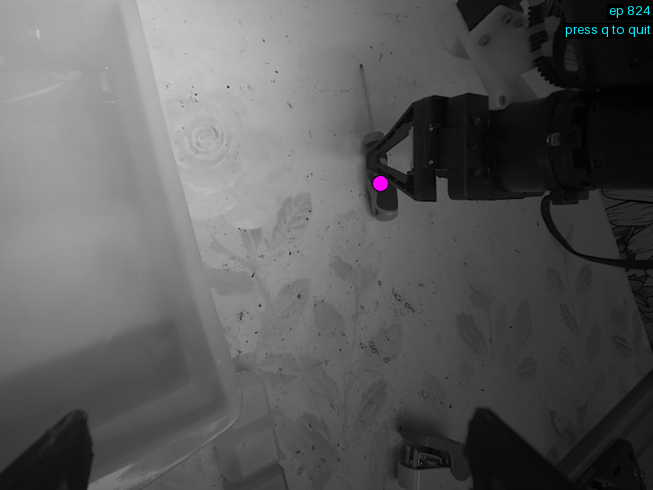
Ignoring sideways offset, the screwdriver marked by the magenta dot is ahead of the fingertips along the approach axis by 259 mm.
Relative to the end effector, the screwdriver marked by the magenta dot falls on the right.
